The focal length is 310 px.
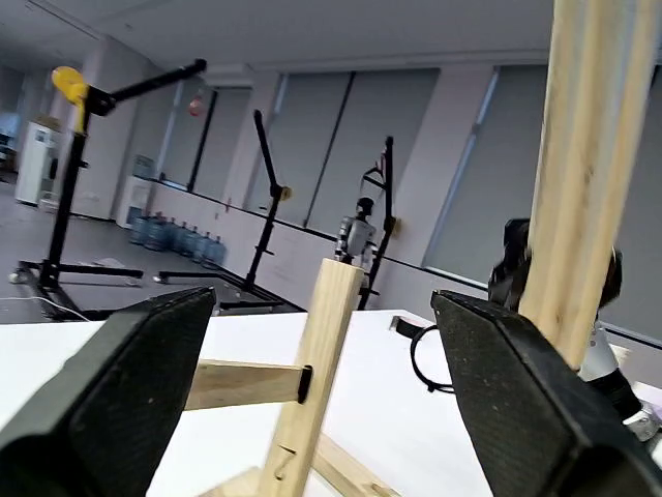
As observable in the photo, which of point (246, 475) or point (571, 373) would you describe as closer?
point (571, 373)

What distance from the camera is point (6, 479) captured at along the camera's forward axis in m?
0.039

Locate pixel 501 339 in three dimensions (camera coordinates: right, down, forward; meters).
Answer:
(0.035, 0.014, 0.065)

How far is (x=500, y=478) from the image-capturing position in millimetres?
63

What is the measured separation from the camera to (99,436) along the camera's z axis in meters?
0.050

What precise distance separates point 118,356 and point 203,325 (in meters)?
0.034

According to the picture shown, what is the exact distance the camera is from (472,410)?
0.073 metres

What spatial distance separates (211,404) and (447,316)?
0.129m

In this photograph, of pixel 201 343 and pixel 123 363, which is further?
pixel 201 343

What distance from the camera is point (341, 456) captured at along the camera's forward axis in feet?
1.221

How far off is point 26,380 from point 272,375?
0.327 m

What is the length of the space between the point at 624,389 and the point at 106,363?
0.377 meters

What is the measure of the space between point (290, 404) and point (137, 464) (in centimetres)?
19.5

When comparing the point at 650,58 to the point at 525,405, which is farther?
the point at 650,58

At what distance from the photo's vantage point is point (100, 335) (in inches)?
2.40

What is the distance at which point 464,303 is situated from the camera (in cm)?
8.0

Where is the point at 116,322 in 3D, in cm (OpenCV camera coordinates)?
(-4.4, 1.1, 6.5)

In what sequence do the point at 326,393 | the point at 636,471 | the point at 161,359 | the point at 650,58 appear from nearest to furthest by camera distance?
the point at 636,471 → the point at 161,359 → the point at 650,58 → the point at 326,393

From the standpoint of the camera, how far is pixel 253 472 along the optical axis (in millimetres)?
273

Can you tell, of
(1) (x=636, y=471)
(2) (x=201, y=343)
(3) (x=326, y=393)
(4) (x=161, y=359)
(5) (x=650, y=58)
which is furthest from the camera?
(3) (x=326, y=393)

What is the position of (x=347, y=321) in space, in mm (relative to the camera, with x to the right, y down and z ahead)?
(12, 39, 242)

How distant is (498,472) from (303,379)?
18.3cm

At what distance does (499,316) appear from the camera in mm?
69
